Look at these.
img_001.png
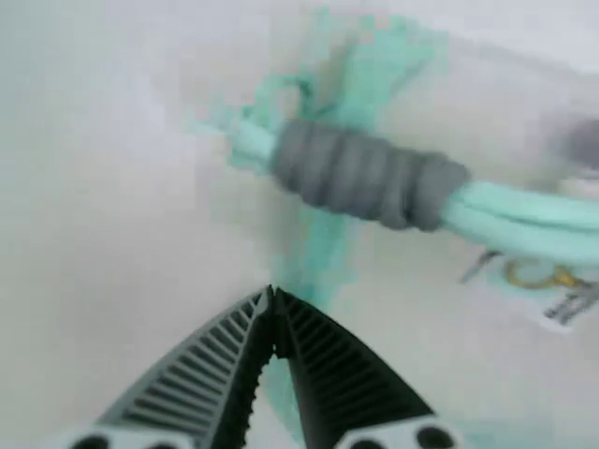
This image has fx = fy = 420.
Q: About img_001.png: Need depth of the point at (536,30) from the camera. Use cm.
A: 13.1 centimetres.
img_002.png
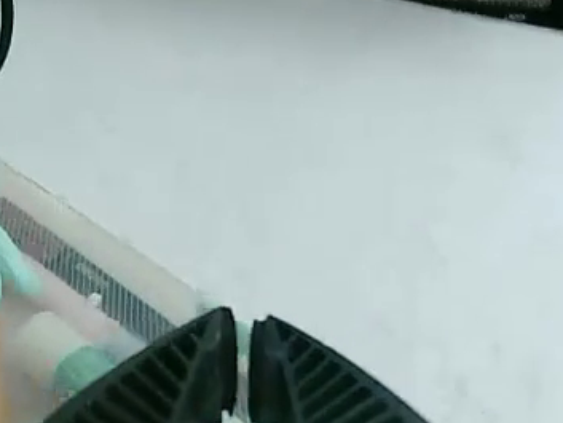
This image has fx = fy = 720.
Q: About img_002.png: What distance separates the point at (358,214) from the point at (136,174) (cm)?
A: 9.6 centimetres.
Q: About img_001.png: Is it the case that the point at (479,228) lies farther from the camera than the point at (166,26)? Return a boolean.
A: False
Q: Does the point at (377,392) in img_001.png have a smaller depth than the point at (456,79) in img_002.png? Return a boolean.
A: True
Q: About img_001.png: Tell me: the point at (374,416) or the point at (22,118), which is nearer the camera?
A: The point at (374,416).
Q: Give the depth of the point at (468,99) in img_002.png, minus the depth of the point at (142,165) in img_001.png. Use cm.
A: 20.9 centimetres.
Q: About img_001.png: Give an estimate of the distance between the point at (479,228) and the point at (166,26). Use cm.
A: 11.8 centimetres.
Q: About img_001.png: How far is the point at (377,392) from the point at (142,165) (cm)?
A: 11.6 centimetres.
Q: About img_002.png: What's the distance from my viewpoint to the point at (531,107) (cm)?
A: 36.6 centimetres.
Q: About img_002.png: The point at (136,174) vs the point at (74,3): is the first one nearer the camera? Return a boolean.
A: True
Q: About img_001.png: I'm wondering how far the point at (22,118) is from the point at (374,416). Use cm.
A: 15.6 centimetres.
